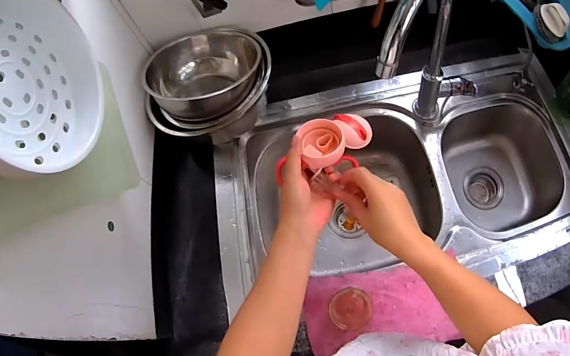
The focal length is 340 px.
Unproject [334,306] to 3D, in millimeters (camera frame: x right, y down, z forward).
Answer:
(79, 214, 532)

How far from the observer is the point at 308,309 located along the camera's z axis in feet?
1.843

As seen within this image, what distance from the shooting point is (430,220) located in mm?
700

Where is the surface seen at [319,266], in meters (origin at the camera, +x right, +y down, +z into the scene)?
(0.078, 0.206, 0.769)

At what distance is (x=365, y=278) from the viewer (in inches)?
21.99

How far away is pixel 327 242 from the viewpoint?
79.2cm

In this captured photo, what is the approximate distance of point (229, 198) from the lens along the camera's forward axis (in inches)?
26.41

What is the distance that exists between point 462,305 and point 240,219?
430 mm

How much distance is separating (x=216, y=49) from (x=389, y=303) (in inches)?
22.07

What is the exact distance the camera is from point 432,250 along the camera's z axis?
1.186ft

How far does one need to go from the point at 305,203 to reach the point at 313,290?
0.232 metres

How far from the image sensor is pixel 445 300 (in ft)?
1.143

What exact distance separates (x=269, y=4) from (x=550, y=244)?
768 mm

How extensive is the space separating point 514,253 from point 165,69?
29.80 inches

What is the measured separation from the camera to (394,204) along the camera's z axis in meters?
0.393

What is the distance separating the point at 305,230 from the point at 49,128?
13.03 inches

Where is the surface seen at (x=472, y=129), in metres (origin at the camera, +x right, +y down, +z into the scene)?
(0.454, -0.109, 0.731)

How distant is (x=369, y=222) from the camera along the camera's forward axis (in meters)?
0.407
